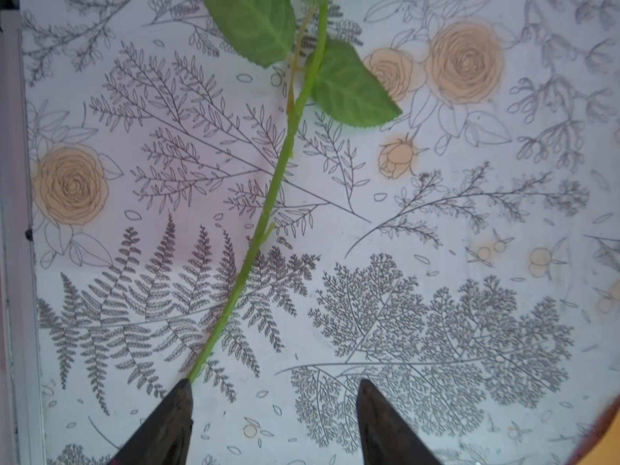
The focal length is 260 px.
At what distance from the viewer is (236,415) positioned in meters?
0.138

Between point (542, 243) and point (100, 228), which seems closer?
point (100, 228)

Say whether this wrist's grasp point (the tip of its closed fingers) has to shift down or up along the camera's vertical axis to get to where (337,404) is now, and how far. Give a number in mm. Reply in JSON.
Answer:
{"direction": "down", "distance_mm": 35}

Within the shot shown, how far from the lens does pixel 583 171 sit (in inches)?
6.17

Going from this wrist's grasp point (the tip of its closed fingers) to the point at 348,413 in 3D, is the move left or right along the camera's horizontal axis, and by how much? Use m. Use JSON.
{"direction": "right", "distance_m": 0.034}

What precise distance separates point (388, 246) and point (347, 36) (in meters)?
0.103

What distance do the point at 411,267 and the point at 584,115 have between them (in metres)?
0.113

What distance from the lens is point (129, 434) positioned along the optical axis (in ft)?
0.428

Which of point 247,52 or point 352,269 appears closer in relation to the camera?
point 247,52

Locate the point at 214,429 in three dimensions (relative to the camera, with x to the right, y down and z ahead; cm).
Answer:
(-5.4, 10.4, 13.7)

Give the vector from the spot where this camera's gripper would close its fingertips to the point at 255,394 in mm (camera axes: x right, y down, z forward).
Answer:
(-18, 30, 48)

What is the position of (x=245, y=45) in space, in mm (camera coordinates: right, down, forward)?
(-30, -78, 118)

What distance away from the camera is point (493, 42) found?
14.9 centimetres

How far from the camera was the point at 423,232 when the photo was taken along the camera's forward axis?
148mm

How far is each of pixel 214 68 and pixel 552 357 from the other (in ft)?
0.762

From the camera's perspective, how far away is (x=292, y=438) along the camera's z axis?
0.467 ft

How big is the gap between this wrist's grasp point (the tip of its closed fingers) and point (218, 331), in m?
0.052

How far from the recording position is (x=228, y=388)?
0.137 metres

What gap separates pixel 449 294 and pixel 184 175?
155 millimetres

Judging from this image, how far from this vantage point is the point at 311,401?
143 mm

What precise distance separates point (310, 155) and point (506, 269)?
0.393ft

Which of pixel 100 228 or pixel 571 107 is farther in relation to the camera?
pixel 571 107

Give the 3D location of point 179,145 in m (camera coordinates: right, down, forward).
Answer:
(-0.069, -0.043, 0.131)

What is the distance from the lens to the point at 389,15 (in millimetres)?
142

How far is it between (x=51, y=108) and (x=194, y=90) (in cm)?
7.6
